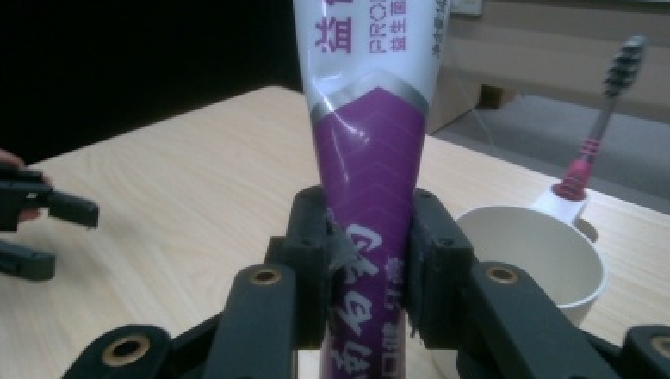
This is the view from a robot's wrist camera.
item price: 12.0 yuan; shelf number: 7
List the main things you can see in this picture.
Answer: Toothpaste tube, cup, toothbrush, table, black grippers
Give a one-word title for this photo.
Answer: Toothpaste
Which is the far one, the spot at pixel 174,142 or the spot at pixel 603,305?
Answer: The spot at pixel 174,142.
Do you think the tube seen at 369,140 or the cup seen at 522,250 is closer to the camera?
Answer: The tube.
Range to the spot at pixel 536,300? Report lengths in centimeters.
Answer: 6.2 cm.
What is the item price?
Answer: 12.0 yuan
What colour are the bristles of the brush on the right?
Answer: Dark grey
